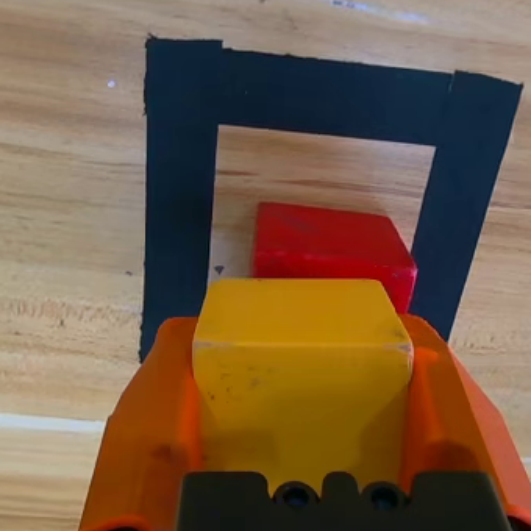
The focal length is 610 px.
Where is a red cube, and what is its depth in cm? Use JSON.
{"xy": [303, 241], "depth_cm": 15.7}
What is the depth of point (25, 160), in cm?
17.6
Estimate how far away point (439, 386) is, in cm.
11.5
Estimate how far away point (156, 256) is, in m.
0.190
